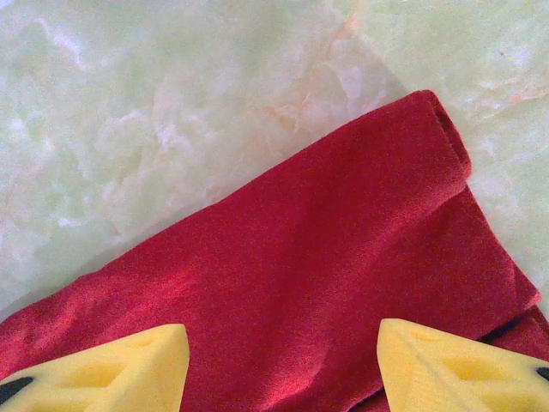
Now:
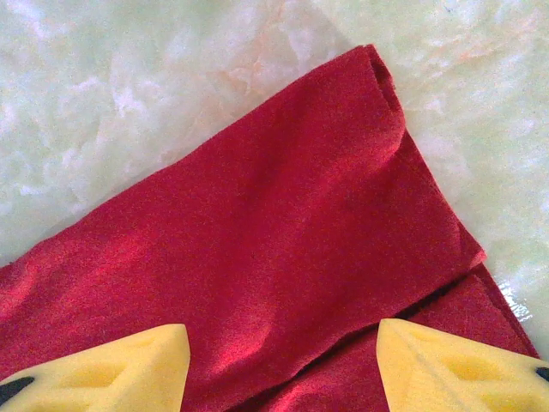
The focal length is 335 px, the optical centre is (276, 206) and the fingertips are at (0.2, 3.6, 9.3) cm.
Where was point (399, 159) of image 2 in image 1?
[454, 200]
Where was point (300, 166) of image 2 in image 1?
[354, 207]
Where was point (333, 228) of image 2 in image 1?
[388, 268]
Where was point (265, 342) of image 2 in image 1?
[316, 380]
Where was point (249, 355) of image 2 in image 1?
[299, 392]
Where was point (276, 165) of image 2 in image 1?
[329, 204]
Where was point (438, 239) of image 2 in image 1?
[493, 280]
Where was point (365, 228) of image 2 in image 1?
[420, 268]
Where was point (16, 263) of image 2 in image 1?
[56, 295]
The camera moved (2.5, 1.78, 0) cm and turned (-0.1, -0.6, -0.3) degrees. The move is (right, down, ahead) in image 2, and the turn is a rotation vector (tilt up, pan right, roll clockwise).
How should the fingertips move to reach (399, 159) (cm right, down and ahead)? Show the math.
Match in image 1: (454, 200)
Lens distortion: small
With the camera's turn undone = (454, 200) rotated by (0.1, 0.6, 0.3) degrees = (459, 200)
Disparity in x = 459 − 399 = 60 px
Pixels from centre = 459 − 276 = 183 px
Depth = (focal length × move right − pixels from centre × move ahead) / disparity = (335 × 2.5 − 183 × 0) / 60 = (837.5 − 0) / 60 = 837.5 / 60 = 14.0 cm
Right of the camera = (x − centre x) × depth / focal length = (399 − 276) × 14.0 / 335 = 5.1 cm
Down from the camera = (y − centre y) × depth / focal length = (159 − 206) × 14.0 / 335 = -2.0 cm
From the fingertips = (right, down, depth) − fingertips = (5.1, -2.0, 14.0) − (0.2, 3.6, 9.3) = (4.9, -5.6, 4.7) cm
Between the fingers? no
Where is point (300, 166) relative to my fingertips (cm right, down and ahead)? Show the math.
Match in image 1: (354, 207)
Lens distortion: small
With the camera's turn undone = (354, 207) rotated by (0.1, 0.6, 0.3) degrees = (358, 207)
Disparity in x = 358 − 300 = 58 px
Pixels from centre = 358 − 276 = 82 px
Depth = (focal length × move right − pixels from centre × move ahead) / disparity = (335 × 2.5 − 82 × 0) / 58 = (837.5 − 0) / 58 = 837.5 / 58 = 14.4 cm
Right of the camera = (x − centre x) × depth / focal length = (300 − 276) × 14.4 / 335 = 1.0 cm
Down from the camera = (y − centre y) × depth / focal length = (166 − 206) × 14.4 / 335 = -1.7 cm
From the fingertips = (right, down, depth) − fingertips = (1.0, -1.7, 14.4) − (0.2, 3.6, 9.3) = (0.8, -5.3, 5.1) cm
Between the fingers? no
